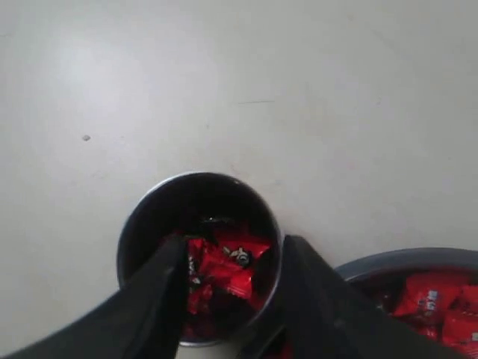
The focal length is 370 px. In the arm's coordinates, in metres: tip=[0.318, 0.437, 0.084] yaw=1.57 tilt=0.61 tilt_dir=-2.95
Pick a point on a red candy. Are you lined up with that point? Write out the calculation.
Red candy: at (430, 292)
Going straight down, the gripper lands at: (249, 259)
Offset right in the picture ~ 0.085 m
Offset up in the picture ~ -0.015 m
Picture right, in the arm's axes = (cos(yaw), sin(yaw)) = (cos(1.57), sin(1.57)) = (0.001, 1.000)
Picture up, in the arm's axes = (-sin(yaw), cos(yaw)) = (-1.000, 0.001)
Move = offset right * picture right + offset up * picture up = 0.085 * (0.001, 1.000) + (-0.015) * (-1.000, 0.001) = (0.015, 0.085) m
Target = tip + move = (0.318, 0.437) + (0.015, 0.085) = (0.333, 0.522) m
Distance to move = sqrt(0.015**2 + 0.085**2) = 0.086 m
Lined up (within 0.02 m)? 0.086 >= 0.02, so no
